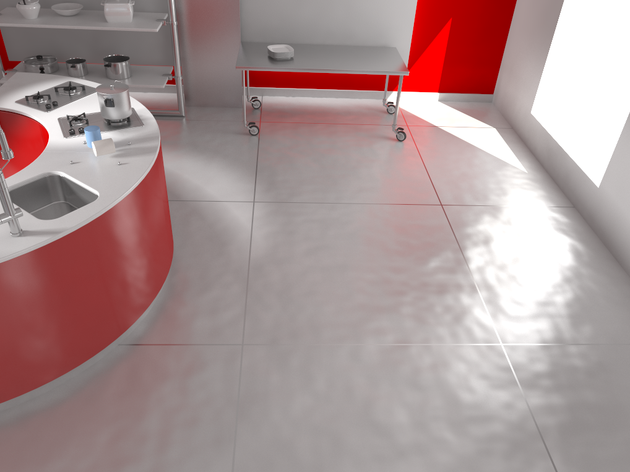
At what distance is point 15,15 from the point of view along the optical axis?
4.90 meters

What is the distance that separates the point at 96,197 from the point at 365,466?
1829 millimetres

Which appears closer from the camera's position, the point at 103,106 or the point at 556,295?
the point at 103,106

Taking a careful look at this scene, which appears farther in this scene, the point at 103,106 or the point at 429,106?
the point at 429,106

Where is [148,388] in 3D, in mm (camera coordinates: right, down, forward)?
(-855, 787, 2823)

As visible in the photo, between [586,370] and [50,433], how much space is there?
9.22 ft

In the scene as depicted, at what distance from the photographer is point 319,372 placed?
2.96m

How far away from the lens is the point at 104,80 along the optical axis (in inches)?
202

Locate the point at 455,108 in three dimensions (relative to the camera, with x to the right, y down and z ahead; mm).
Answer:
(1546, -1406, 6055)

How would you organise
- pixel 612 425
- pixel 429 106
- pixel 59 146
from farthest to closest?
pixel 429 106
pixel 59 146
pixel 612 425

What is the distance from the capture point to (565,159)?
4.63 m

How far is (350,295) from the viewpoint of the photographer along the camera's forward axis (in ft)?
11.4

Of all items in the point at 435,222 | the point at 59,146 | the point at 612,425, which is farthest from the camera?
the point at 435,222

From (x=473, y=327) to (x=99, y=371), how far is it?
2134 millimetres

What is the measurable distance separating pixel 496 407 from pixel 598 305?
3.91ft

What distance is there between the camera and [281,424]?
2693mm

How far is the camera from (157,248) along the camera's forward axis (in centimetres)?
317

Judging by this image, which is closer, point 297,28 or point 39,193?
point 39,193

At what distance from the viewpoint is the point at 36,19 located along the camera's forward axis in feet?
15.9

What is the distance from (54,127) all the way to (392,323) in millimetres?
2317

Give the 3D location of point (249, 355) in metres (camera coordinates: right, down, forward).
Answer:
(-0.36, 0.66, 3.04)

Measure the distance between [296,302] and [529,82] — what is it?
3477 millimetres

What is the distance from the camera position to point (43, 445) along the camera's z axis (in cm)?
254
